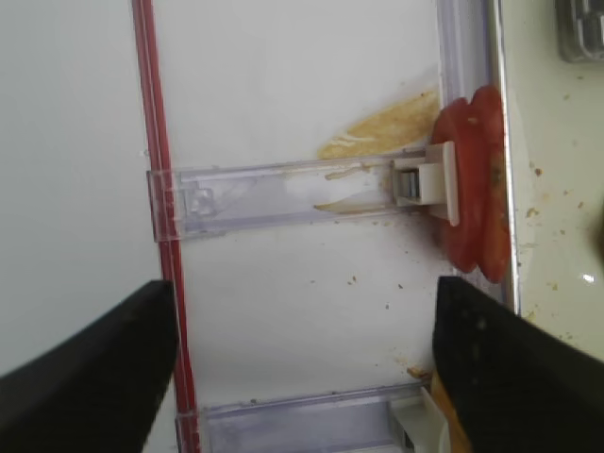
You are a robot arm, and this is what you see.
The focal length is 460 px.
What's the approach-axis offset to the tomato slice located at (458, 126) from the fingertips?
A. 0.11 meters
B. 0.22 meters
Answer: A. 0.11 meters
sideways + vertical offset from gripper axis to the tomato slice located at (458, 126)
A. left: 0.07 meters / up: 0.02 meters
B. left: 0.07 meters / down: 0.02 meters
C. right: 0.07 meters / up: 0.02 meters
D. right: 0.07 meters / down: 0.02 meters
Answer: C. right: 0.07 meters / up: 0.02 meters
